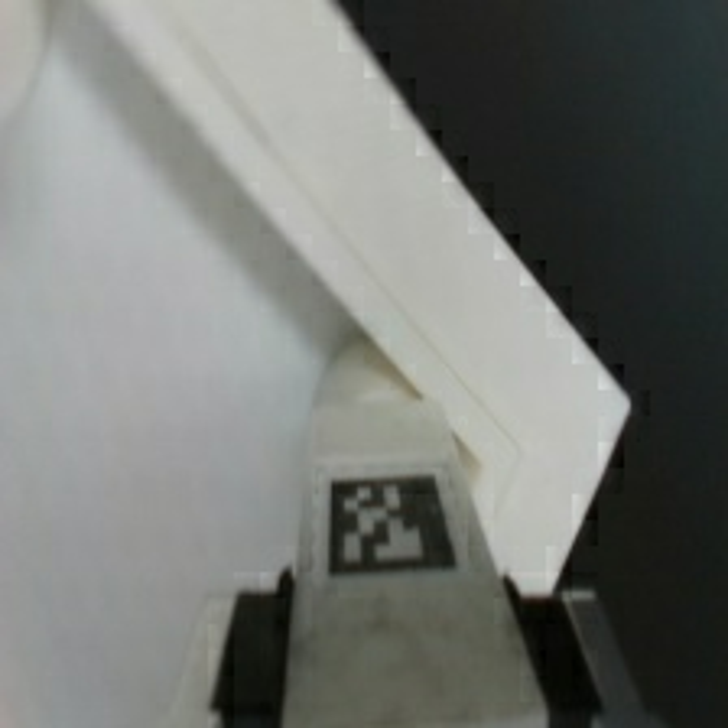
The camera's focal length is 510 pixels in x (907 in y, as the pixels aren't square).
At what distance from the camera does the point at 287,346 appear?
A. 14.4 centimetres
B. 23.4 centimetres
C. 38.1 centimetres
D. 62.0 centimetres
A.
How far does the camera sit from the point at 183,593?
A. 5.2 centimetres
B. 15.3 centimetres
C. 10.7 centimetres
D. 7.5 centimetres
B.
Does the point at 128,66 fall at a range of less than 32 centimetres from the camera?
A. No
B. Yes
B.
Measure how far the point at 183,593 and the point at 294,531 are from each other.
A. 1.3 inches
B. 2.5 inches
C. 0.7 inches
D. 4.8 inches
A.
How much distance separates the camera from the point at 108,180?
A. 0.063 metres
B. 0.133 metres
B.
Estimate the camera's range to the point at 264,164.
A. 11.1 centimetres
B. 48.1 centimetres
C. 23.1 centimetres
A.
